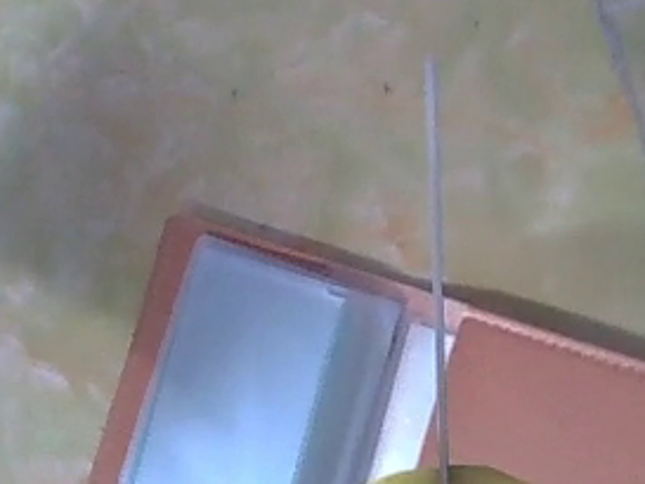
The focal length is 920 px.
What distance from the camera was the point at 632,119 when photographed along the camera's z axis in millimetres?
213

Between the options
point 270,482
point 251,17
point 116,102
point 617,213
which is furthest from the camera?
point 116,102

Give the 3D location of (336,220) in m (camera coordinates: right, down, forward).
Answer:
(0.004, -0.006, 0.255)

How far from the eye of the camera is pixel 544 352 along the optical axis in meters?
0.218

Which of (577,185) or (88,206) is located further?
(88,206)

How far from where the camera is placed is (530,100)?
0.228 m

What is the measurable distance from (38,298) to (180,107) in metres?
0.080

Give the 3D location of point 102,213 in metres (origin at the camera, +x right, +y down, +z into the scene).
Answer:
(-0.070, -0.010, 0.305)

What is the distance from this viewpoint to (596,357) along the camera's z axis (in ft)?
0.689

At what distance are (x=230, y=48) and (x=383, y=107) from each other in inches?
2.40

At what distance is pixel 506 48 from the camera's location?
23.4cm

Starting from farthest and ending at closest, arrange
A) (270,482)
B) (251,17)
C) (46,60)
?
(46,60) > (251,17) > (270,482)

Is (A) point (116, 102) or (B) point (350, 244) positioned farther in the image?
(A) point (116, 102)

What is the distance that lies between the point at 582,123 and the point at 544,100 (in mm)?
12

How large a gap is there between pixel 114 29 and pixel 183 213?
0.075 metres

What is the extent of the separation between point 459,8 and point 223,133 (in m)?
0.083

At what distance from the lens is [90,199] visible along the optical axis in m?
0.309

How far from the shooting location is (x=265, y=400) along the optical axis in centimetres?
24.6

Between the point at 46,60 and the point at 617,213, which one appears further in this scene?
the point at 46,60

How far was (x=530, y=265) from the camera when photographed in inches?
8.76

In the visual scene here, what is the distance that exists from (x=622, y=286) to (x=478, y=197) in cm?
4.4

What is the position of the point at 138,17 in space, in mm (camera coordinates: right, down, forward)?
(-61, -75, 310)

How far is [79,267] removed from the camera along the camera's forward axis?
0.307 metres
